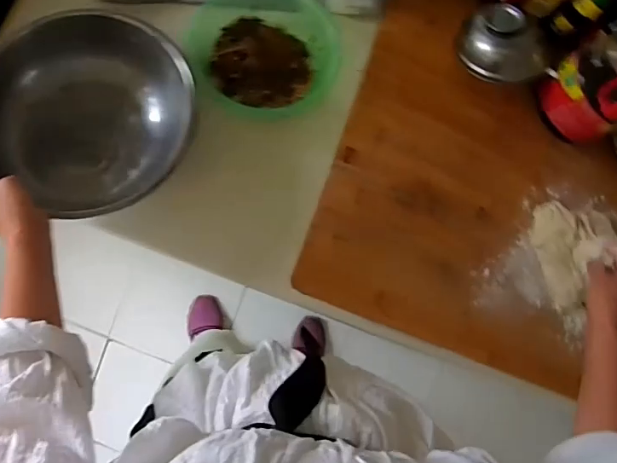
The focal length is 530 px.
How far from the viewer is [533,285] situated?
690mm

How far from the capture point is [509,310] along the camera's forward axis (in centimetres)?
68.2

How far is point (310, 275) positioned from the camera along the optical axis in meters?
0.659

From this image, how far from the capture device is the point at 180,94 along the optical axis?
67.5 centimetres

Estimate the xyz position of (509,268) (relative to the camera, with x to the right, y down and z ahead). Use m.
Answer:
(0.280, 0.046, 0.685)

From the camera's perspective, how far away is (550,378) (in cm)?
69.3

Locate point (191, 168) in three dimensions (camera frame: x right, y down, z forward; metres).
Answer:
(-0.152, -0.084, 0.672)

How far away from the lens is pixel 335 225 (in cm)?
66.2

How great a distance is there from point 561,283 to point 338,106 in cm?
39.5

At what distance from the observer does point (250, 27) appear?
663mm

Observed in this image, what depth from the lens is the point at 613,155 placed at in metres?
0.735

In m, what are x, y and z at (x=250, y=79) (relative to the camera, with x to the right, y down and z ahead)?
(-0.071, -0.200, 0.665)

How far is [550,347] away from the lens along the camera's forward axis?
69.0 cm
